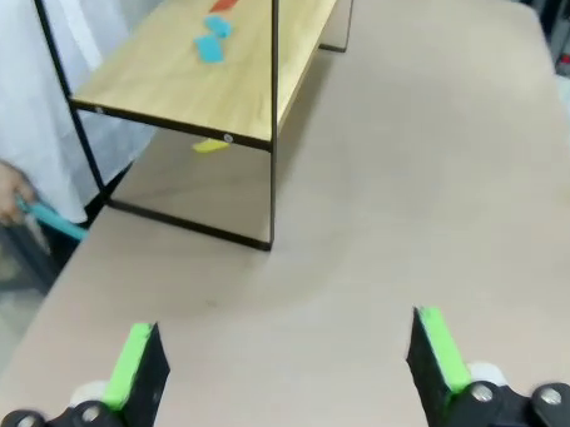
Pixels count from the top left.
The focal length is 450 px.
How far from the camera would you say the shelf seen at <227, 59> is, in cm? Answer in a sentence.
The depth of the shelf seen at <227, 59> is 41.5 centimeters.
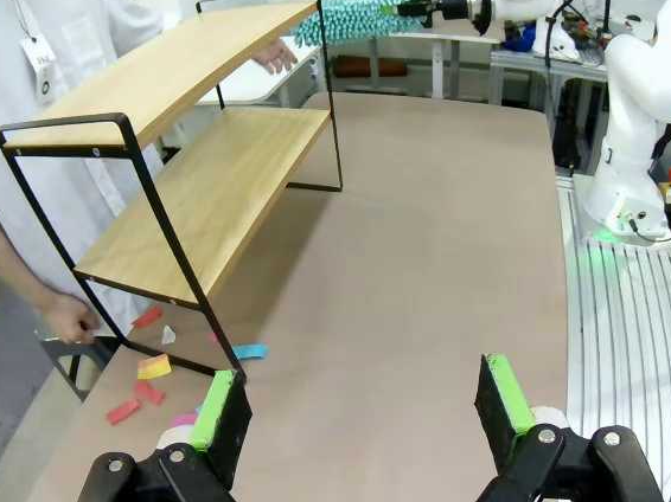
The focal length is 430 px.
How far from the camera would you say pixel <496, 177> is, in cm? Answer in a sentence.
The depth of pixel <496, 177> is 75.6 centimeters.
